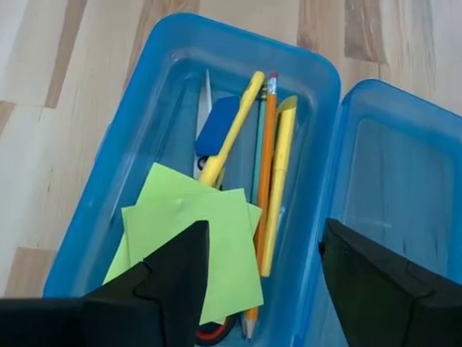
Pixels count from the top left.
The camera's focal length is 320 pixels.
Judging by the image, how wide do you think the blue eraser near 217,125 is (millimetres)?
18
What depth would a depth sensor at the camera report for the blue plastic box near 393,168 (millimetres)?
255
